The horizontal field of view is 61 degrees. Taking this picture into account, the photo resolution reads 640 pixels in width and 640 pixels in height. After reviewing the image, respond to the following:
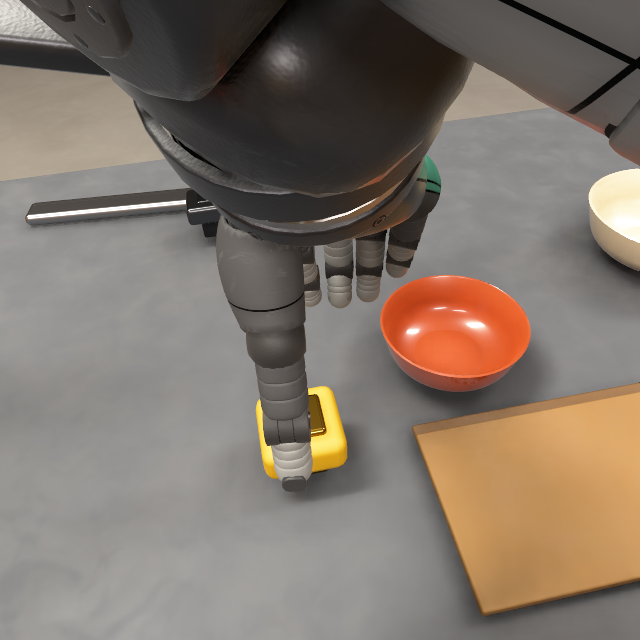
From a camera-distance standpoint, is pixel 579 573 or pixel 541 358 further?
pixel 541 358

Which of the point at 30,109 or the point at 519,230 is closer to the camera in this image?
the point at 519,230

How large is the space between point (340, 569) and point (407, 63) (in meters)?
0.312

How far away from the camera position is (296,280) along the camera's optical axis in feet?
0.608

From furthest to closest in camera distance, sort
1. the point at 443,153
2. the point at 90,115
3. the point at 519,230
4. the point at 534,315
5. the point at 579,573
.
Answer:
the point at 90,115 → the point at 443,153 → the point at 519,230 → the point at 534,315 → the point at 579,573

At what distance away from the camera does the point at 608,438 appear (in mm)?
374

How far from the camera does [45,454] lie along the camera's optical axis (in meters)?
0.401

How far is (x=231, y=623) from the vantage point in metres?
0.312

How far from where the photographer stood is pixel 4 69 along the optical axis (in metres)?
3.525

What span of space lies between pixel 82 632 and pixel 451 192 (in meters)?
0.539

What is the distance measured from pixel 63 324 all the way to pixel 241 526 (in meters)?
0.271

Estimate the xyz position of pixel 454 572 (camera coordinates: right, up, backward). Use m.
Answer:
(0.080, -0.151, -0.326)

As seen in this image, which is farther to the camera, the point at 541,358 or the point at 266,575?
the point at 541,358

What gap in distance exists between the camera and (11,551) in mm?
349

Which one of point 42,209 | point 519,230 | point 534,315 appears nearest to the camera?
point 534,315

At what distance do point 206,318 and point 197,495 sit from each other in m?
0.176

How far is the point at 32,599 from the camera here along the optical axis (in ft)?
1.074

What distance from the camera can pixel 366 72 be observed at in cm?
8.0

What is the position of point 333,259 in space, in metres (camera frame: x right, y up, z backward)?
(0.007, 0.033, -0.294)

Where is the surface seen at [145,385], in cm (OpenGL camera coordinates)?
(-14.2, -5.3, -44.4)

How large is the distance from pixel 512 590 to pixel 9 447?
35.9 centimetres

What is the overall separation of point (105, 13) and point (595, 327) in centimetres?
48.6

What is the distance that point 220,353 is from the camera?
0.465m
